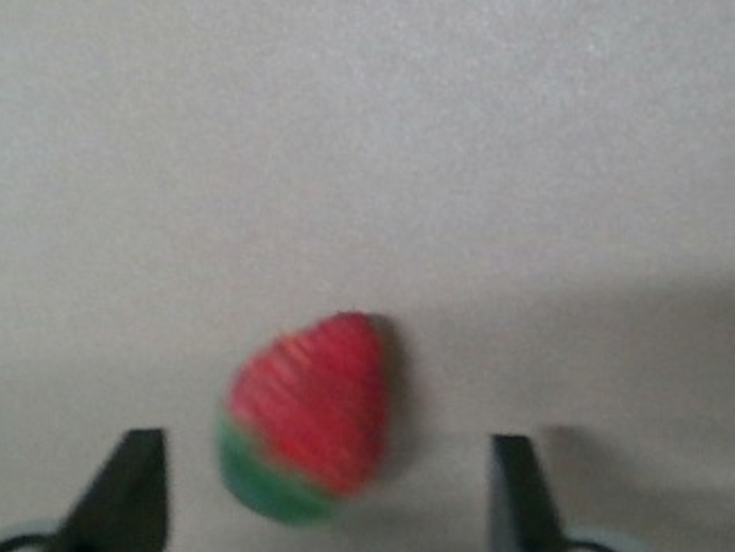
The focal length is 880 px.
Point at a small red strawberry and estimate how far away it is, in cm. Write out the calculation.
Location: (306, 408)
Endpoints: (304, 331), (304, 521)
Apparent span = 521 - 331 = 190 px
Real span: about 3.8 cm
Depth = focal length * real span / apparent span = 880 * 3.8 / 190 = 17.6 cm
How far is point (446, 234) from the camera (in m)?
0.181
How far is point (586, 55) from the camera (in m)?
0.171
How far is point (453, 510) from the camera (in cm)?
18.1
